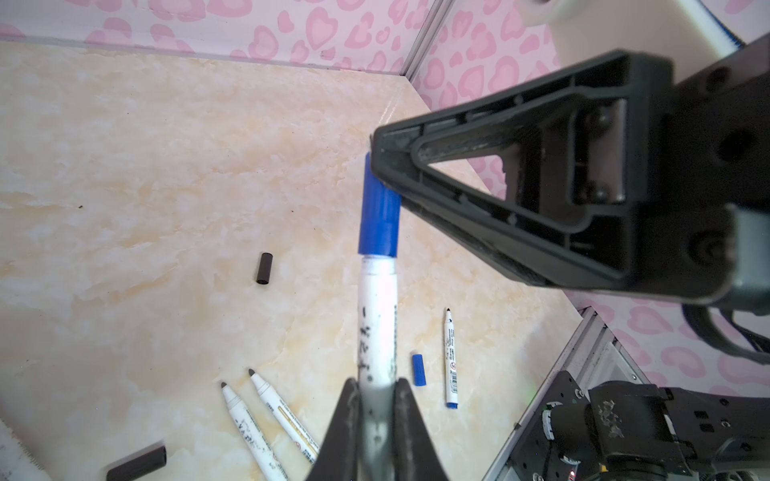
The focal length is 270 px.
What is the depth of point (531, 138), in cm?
10.4
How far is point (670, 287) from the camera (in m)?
0.065
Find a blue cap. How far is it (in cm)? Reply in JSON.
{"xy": [381, 206], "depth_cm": 9.0}
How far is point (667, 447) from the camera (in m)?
0.260
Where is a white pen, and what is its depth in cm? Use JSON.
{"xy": [231, 396], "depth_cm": 25.2}
